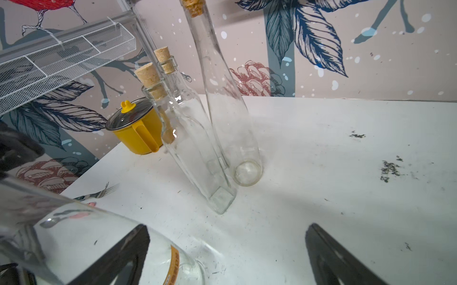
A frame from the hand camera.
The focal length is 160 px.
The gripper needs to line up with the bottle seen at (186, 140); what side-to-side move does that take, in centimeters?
5.8 left
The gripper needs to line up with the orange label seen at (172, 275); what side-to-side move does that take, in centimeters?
6.1 left
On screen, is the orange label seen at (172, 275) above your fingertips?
No.
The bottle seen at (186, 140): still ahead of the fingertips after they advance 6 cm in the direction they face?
Yes.
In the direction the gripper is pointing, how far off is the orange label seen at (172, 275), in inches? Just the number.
1.2
